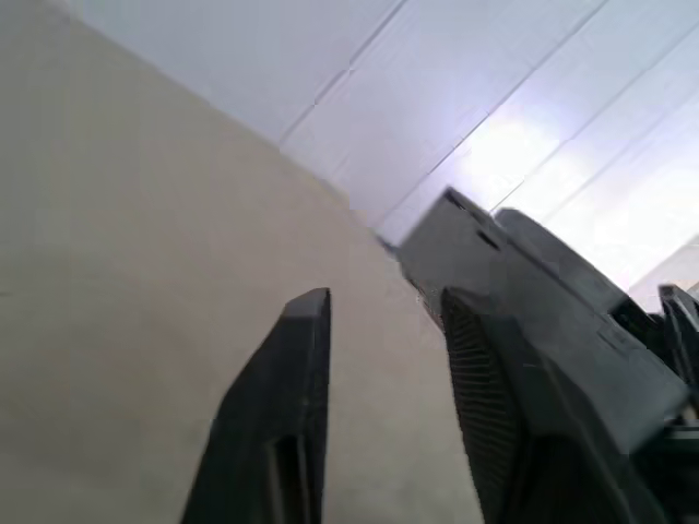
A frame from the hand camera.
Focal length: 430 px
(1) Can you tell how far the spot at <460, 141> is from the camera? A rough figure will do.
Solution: 89 centimeters.
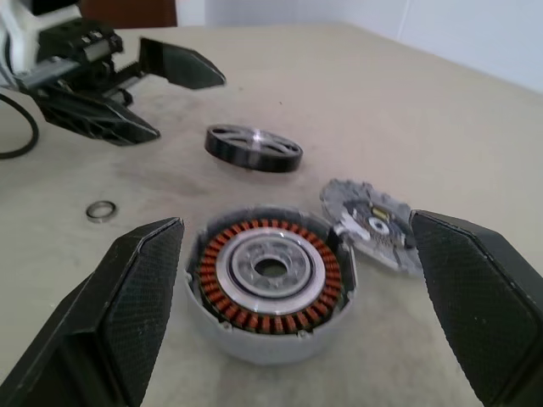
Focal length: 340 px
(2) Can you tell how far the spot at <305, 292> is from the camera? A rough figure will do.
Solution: 14 centimeters.
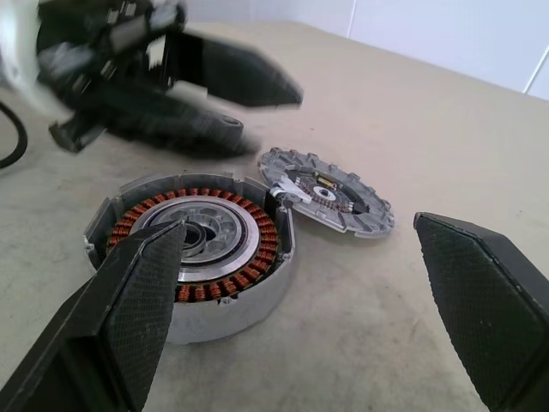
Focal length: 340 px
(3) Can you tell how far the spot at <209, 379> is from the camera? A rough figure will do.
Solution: 11 centimeters.
